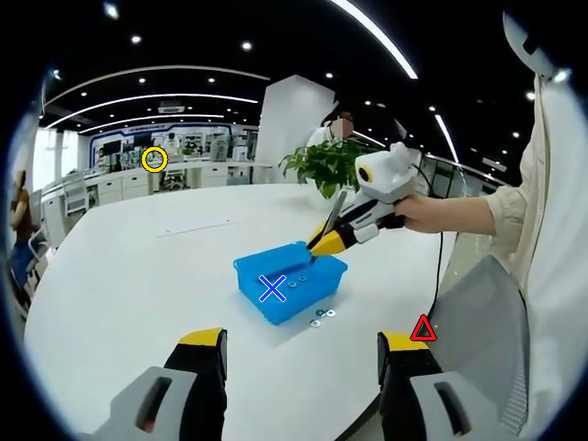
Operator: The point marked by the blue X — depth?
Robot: 33.1 cm
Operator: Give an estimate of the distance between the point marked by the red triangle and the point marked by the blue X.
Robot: 28.5 cm
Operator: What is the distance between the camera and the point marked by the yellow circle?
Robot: 369.9 cm
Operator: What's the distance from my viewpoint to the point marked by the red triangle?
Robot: 27.6 cm
